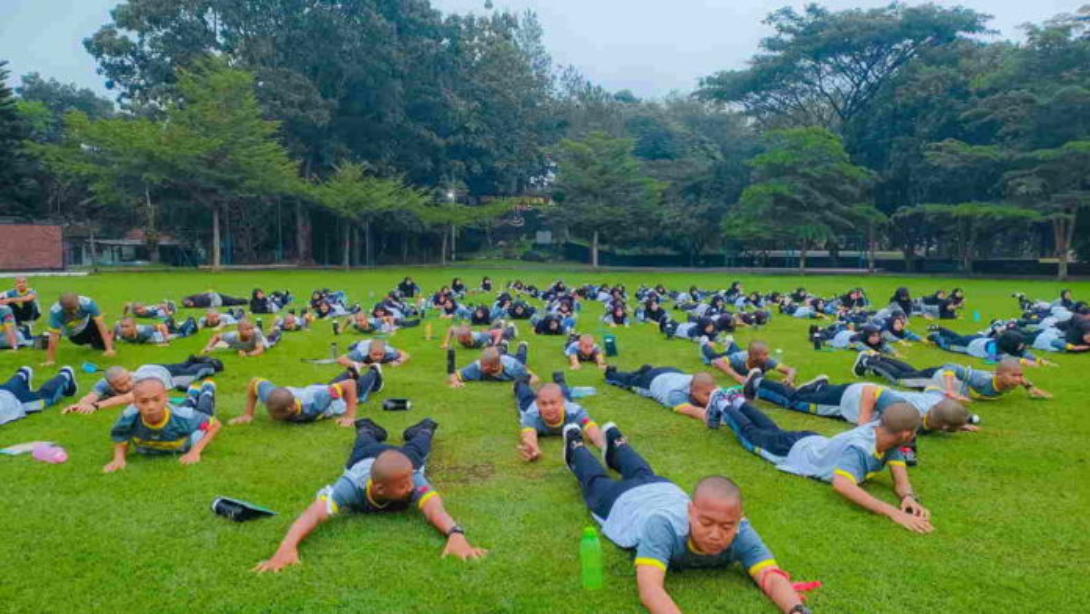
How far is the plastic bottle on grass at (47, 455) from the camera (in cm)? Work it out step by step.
Opposite edges: (31, 450), (68, 456)
Actual size ~ 38.3 cm
Size in pixels = sqrt((68 - 31)**2 + (456 - 450)**2) = 37 px
Focal length ~ 670 px
Distance from the camera = focal length * actual size / size in pixels = 670 * 38.3 / 37 = 693.5 cm
